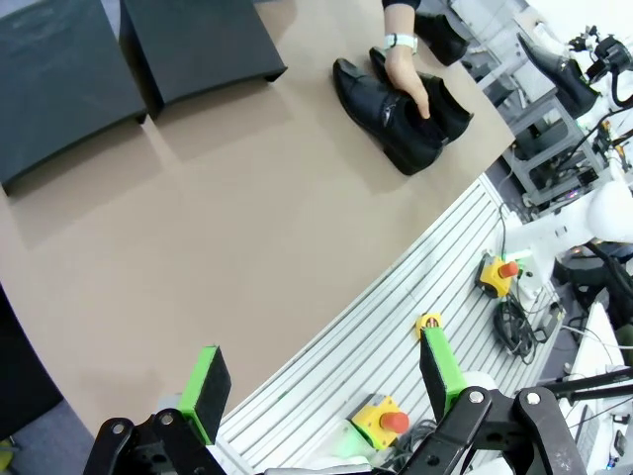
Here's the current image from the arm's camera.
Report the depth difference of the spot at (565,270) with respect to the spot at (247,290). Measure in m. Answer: roughly 1.927 m
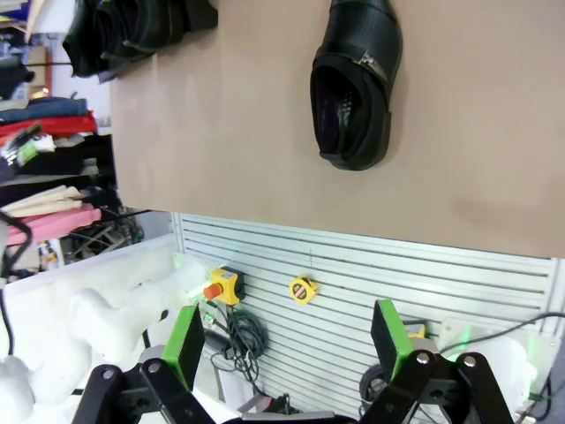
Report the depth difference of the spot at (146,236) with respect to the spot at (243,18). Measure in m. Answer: roughly 2.325 m
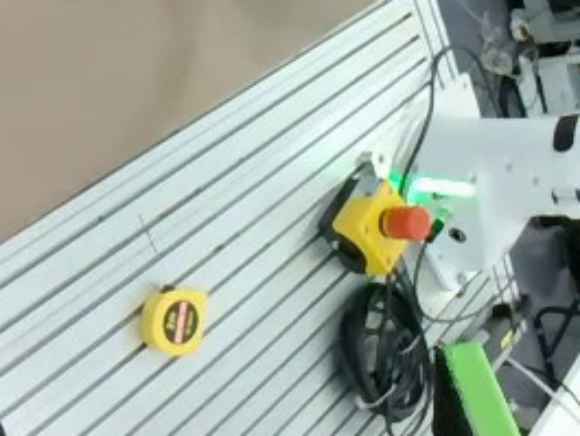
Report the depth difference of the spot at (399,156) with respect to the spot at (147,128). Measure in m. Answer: roughly 0.425 m
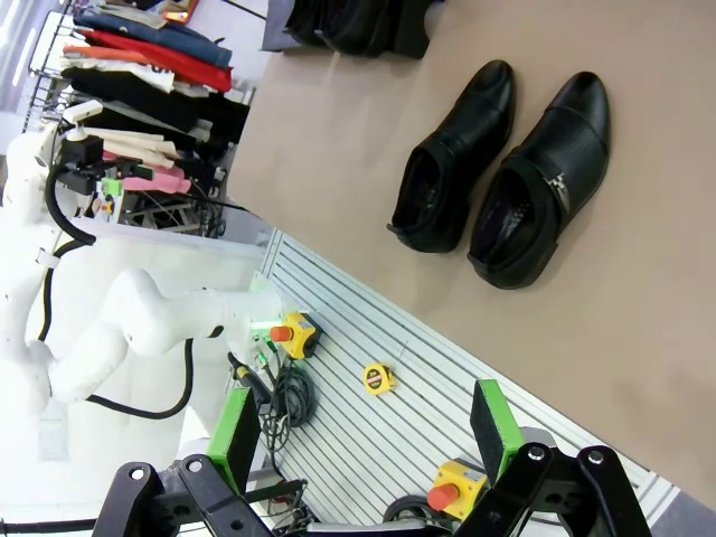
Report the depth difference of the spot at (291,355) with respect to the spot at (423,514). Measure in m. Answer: roughly 0.249 m
